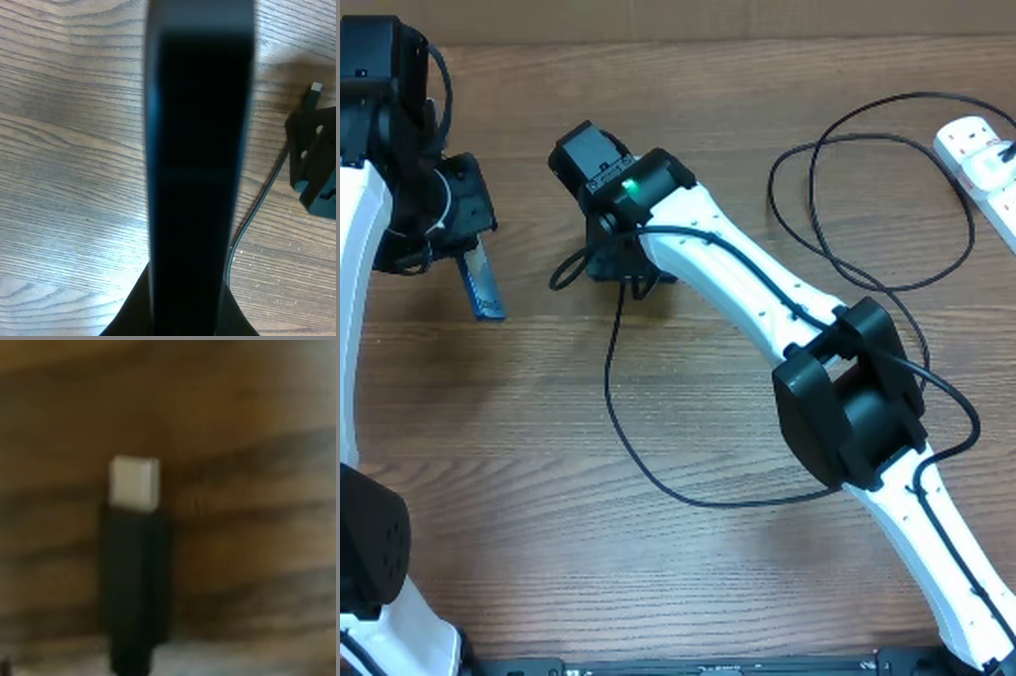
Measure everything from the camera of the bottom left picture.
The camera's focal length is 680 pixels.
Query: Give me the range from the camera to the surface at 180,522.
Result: 10.3cm.
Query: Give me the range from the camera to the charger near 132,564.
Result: 10.2cm.
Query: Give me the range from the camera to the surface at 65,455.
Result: 10.3cm.
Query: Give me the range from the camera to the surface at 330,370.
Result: 9.6cm.
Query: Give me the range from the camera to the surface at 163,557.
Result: 10.3cm.
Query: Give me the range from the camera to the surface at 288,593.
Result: 10.4cm.
